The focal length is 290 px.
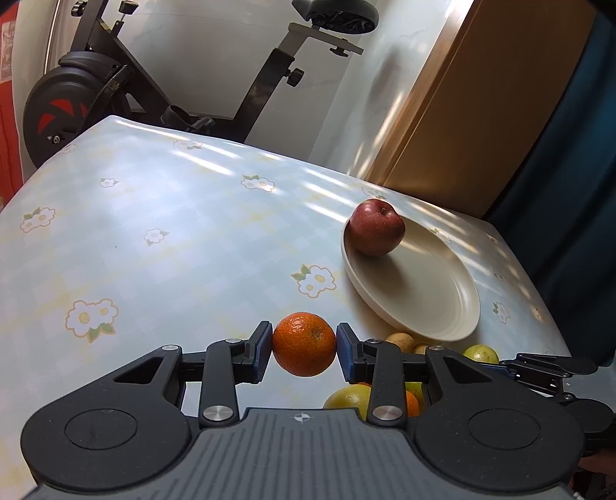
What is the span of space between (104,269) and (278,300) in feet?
0.517

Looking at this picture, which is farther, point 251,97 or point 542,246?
point 251,97

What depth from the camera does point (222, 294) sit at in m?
0.235

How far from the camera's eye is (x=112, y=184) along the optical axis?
275mm

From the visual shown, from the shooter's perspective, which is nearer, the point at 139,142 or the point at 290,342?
the point at 290,342

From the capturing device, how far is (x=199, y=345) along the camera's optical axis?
0.645ft

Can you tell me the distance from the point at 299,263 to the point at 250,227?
0.217 ft

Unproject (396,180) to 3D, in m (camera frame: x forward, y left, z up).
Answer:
(0.542, -0.187, 0.156)

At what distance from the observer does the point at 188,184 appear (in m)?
0.321

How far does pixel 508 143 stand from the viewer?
1.535 ft

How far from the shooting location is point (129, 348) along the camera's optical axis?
0.172m

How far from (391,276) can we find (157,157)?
340 millimetres

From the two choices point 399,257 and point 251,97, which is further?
point 251,97

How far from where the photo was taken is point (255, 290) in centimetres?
24.9

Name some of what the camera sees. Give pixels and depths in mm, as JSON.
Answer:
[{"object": "small orange tangerine", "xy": [304, 344], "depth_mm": 131}, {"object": "wooden panel", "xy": [481, 115], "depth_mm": 426}]

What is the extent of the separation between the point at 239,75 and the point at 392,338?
0.998 m

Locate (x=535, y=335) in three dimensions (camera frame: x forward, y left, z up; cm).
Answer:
(35.5, -39.2, -13.1)

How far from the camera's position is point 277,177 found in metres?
0.395
